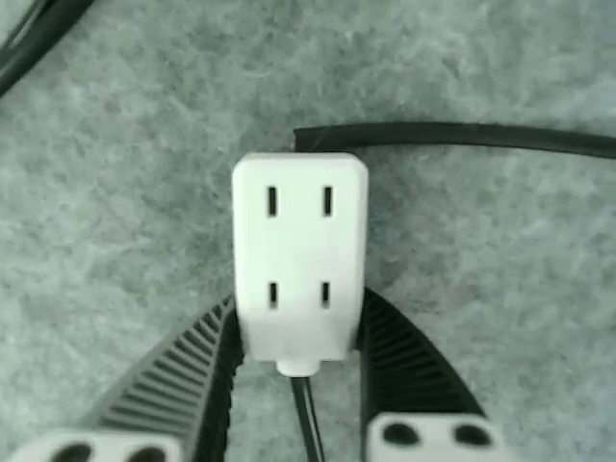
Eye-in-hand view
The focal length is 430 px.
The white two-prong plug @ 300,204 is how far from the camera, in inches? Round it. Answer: 4
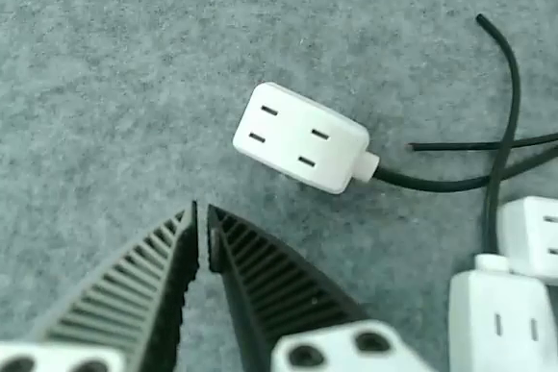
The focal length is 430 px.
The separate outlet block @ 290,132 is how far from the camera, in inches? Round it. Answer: 7
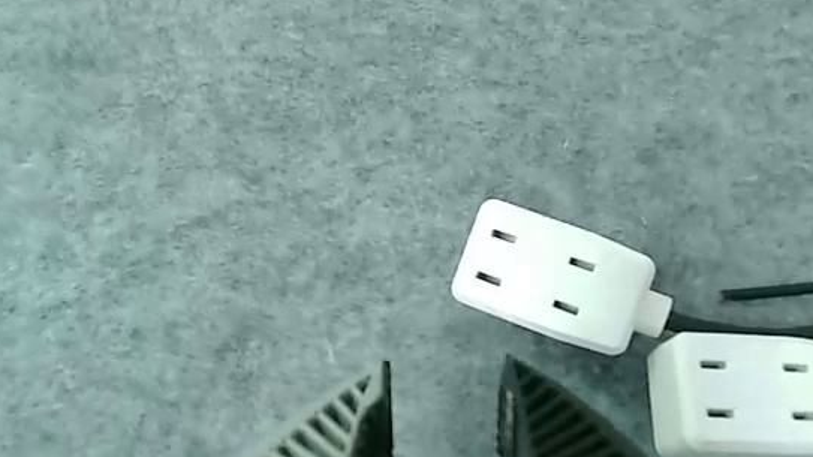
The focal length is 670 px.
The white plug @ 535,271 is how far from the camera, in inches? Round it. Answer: 7
